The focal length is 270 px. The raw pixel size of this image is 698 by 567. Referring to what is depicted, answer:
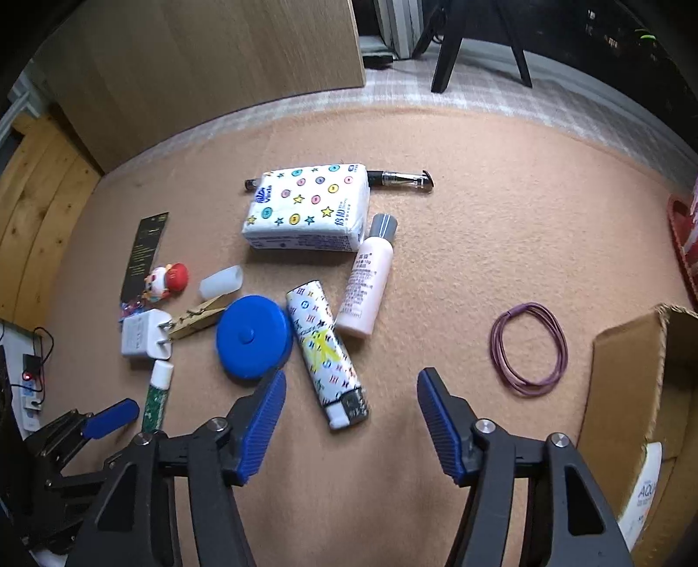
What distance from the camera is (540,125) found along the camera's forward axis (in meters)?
0.17

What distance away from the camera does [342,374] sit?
0.442 feet

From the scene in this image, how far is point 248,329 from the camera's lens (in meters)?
0.15

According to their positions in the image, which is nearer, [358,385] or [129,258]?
[358,385]

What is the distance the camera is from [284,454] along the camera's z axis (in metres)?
0.14

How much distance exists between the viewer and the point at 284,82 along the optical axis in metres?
0.23

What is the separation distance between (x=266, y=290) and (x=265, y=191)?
66mm

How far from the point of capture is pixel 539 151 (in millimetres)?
165

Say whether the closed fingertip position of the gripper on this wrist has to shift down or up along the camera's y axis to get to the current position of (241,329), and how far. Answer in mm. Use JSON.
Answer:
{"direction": "up", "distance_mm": 20}

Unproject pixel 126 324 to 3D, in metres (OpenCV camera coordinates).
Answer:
(-0.184, 0.019, 0.164)

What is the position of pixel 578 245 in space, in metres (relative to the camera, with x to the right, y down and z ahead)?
(0.162, -0.039, 0.136)

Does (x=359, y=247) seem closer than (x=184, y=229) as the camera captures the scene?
Yes

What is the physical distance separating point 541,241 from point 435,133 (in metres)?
0.12

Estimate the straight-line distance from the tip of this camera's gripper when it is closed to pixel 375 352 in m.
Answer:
0.02

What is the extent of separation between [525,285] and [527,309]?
1.6 cm

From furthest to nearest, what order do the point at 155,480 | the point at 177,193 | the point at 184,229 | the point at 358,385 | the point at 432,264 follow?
1. the point at 177,193
2. the point at 184,229
3. the point at 432,264
4. the point at 358,385
5. the point at 155,480

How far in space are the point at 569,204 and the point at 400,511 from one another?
0.788 ft

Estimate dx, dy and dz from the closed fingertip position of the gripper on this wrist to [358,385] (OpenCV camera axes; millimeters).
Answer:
(3, 7, 5)

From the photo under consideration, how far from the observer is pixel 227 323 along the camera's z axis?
6.03 inches

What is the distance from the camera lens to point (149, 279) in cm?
17.5

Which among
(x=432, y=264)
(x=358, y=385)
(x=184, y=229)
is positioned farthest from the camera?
(x=184, y=229)

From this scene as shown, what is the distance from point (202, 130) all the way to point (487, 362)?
41.1cm

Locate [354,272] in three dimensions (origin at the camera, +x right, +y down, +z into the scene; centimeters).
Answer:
(0.2, -1.5, 14.6)

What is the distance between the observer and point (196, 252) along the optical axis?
0.639 feet

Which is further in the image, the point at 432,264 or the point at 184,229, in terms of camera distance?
the point at 184,229

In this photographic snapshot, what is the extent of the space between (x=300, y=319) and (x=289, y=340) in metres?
0.01

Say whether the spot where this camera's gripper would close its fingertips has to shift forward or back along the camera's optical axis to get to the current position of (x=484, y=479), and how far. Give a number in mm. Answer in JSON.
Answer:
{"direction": "back", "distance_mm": 79}
